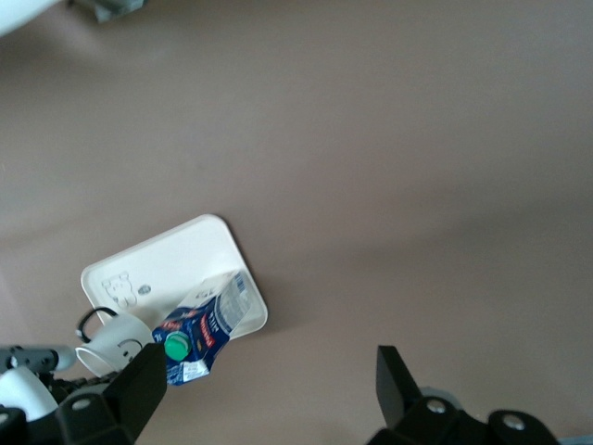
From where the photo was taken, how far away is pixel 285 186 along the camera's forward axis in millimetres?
575

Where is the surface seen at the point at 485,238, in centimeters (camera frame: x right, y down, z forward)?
(28.8, 2.3, 55.2)

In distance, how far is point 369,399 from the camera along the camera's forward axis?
2.089 feet

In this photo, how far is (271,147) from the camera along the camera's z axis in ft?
1.85

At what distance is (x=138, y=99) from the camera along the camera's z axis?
57.5 centimetres

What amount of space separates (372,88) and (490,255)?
0.32m

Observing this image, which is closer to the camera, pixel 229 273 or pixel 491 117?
pixel 491 117

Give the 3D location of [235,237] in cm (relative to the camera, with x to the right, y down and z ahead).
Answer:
(-10.6, 2.3, 60.5)

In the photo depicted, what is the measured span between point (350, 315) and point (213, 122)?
1.275 ft

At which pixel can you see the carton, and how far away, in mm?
[199,329], 453 mm

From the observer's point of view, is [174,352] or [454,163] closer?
[174,352]

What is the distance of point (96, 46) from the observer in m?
0.56

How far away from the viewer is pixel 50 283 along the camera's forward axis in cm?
67.1

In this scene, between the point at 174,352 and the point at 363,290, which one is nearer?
the point at 174,352

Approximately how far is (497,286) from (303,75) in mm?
447

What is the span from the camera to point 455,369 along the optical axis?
0.60 metres

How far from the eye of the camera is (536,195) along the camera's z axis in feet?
1.73

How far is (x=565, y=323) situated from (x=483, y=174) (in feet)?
0.91
